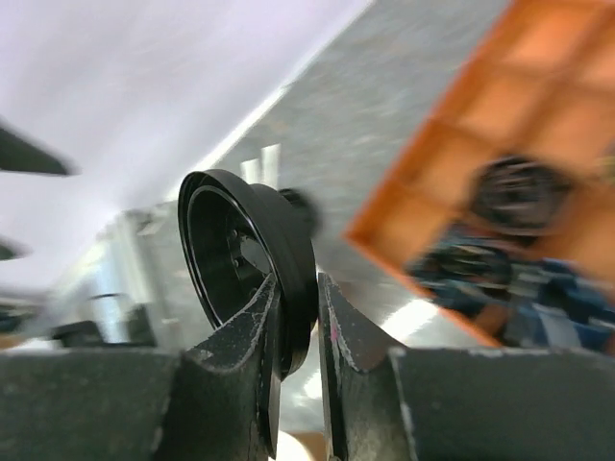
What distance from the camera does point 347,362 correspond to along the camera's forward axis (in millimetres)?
67

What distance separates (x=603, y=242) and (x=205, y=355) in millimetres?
400

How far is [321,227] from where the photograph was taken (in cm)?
50.8

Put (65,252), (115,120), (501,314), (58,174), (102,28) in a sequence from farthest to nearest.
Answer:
(65,252) > (115,120) > (102,28) > (501,314) > (58,174)

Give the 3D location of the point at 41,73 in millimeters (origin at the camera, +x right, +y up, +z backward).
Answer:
(-365, 218, -514)

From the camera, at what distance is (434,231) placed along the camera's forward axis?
42.3 cm

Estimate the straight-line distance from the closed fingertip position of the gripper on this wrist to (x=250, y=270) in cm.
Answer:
4.6

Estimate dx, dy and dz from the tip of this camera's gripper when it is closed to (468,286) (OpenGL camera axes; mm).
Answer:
(142, -27, -174)

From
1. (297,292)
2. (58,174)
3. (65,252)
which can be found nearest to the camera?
(297,292)

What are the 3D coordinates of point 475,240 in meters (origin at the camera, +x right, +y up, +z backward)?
(0.148, -0.008, -0.327)

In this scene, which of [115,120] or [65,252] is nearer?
[115,120]

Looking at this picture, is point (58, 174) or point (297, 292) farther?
point (58, 174)

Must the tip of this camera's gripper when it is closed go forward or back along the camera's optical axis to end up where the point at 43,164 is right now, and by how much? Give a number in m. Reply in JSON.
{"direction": "forward", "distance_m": 0.111}

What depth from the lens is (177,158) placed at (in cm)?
72.1

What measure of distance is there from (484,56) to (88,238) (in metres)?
0.76

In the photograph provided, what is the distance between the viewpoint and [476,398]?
0.03m

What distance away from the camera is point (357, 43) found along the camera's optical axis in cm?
57.3

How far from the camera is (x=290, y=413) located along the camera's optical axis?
452 mm

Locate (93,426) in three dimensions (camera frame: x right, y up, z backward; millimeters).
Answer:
(-17, -16, -30)

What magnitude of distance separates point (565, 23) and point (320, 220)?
355 millimetres

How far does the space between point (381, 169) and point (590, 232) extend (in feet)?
0.76

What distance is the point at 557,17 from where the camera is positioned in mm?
411

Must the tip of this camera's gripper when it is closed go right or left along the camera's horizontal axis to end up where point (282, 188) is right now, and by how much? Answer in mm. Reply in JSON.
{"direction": "left", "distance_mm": 34}

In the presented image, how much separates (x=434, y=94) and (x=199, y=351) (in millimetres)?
488

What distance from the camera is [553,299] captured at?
0.961 feet

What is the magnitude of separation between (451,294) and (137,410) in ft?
1.13

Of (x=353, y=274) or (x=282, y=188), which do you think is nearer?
(x=353, y=274)
